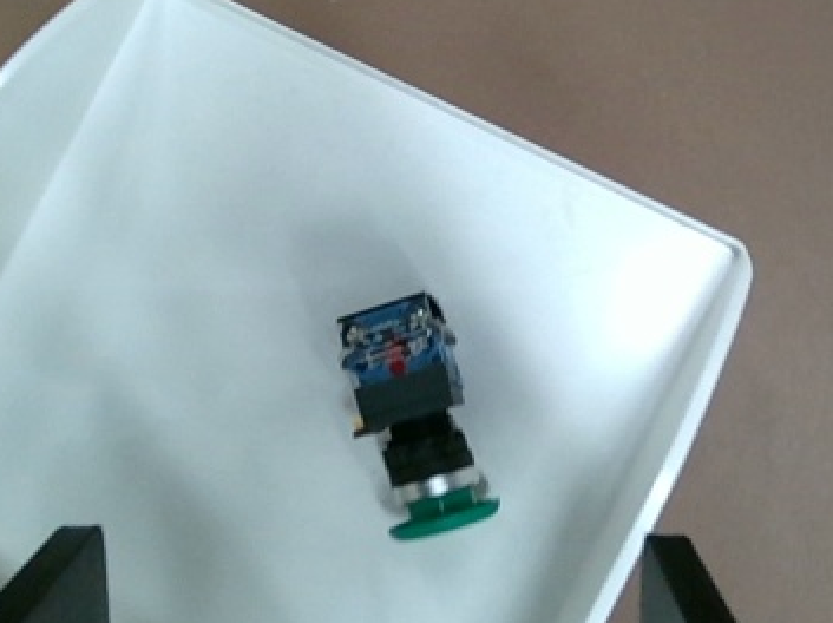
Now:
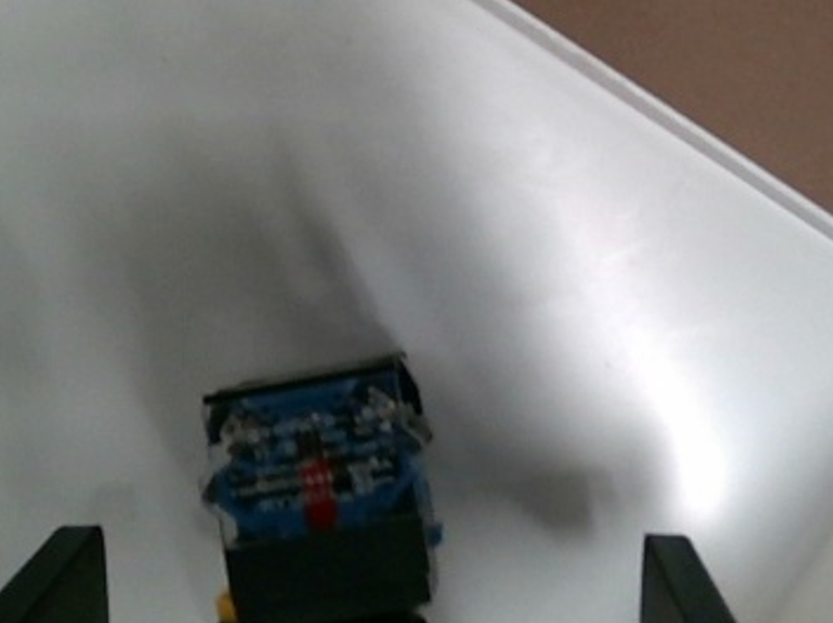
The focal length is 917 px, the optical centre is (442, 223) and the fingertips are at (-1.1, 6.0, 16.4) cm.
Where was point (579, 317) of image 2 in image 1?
[525, 271]
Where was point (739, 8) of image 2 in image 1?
[635, 91]
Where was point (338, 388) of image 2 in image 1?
[400, 307]
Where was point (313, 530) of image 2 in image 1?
[395, 375]
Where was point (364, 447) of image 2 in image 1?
[414, 333]
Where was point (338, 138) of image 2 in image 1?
[389, 195]
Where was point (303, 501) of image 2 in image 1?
[388, 362]
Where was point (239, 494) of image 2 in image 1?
[357, 363]
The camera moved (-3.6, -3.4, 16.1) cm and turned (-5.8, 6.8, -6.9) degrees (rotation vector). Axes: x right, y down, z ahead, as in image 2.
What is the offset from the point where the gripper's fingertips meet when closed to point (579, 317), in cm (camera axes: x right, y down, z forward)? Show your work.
Match in image 1: (525, 271)
Lens distortion: small
Without the rotation = (525, 271) rotated by (5.8, -6.8, 6.9) degrees = (415, 181)
Shift in x = 415 - 579 = -164 px
Pixels from centre = 415 - 442 = -27 px
Depth = (focal length × move right - pixels from centre × move ahead) / shift = (917 × (-3.6) - (-27) × 16.1) / (-164) = (-3301.2 - (-434.7)) / (-164) = -2866.5 / (-164) = 17.5 cm
Right of the camera = (x - centre x) × depth / focal length = (579 - 442) × 17.5 / 917 = 2.6 cm
Down from the camera = (y - centre y) × depth / focal length = (317 - 223) × 17.5 / 917 = 1.8 cm
Offset = (right, down, depth) - fingertips = (2.6, 1.8, 17.5) - (-1.1, 6.0, 16.4) = (3.7, -4.2, 1.1) cm
Between the fingers? no
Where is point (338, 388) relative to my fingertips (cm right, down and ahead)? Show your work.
Match in image 1: (400, 307)
Lens distortion: small
Without the rotation = (400, 307) rotated by (5.8, -6.8, 6.9) degrees = (286, 202)
Shift in y = 202 - 388 = -186 px
Pixels from centre = 202 - 223 = -21 px
Depth = (focal length × move down - pixels from centre × move ahead) / shift = (917 × (-3.4) - (-21) × 16.1) / (-186) = (-3117.8 - (-338.1)) / (-186) = -2779.7 / (-186) = 14.9 cm
Right of the camera = (x - centre x) × depth / focal length = (338 - 442) × 14.9 / 917 = -1.7 cm
Down from the camera = (y - centre y) × depth / focal length = (388 - 223) × 14.9 / 917 = 2.7 cm
Offset = (right, down, depth) - fingertips = (-1.7, 2.7, 14.9) - (-1.1, 6.0, 16.4) = (-0.6, -3.3, -1.5) cm
Between the fingers? no
